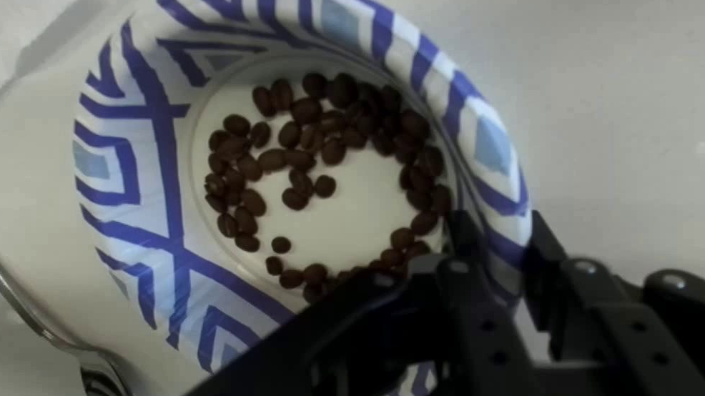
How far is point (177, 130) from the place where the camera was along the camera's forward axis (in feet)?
0.61

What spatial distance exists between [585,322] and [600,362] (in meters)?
0.01

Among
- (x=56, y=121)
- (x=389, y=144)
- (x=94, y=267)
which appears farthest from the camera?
(x=94, y=267)

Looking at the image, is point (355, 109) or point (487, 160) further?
point (355, 109)

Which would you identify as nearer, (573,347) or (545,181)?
(573,347)

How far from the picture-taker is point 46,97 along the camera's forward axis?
0.21m

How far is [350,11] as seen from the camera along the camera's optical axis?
122 mm

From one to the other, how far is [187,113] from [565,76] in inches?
4.85

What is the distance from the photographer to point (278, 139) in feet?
0.59

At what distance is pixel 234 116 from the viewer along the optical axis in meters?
0.18

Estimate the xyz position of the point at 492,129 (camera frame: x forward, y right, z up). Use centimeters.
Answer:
(12.5, 3.4, 1.7)

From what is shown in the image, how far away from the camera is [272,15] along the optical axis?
130mm

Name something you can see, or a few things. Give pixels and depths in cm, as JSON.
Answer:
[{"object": "plate", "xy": [169, 149], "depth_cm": 18.7}, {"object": "spoon", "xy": [41, 325], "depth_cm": 27.9}]

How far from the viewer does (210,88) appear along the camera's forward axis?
17.9 cm

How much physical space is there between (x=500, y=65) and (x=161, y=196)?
123 mm

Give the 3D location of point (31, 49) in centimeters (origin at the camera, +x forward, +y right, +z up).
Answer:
(20.5, -11.8, 5.5)

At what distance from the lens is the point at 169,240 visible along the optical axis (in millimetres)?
194

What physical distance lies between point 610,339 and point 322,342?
0.05 m
